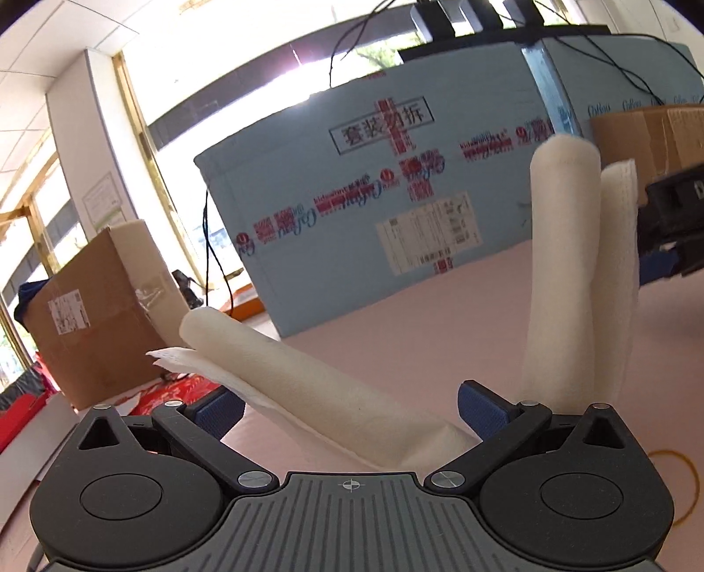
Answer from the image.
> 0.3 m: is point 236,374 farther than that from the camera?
no
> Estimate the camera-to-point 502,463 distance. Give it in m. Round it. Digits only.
0.07
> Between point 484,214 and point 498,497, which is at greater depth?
point 484,214
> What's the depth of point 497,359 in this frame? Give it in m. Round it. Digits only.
0.23
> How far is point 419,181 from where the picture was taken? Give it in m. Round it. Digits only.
0.39
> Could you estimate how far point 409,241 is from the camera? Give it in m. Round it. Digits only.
0.41
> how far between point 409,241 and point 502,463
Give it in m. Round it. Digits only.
0.37
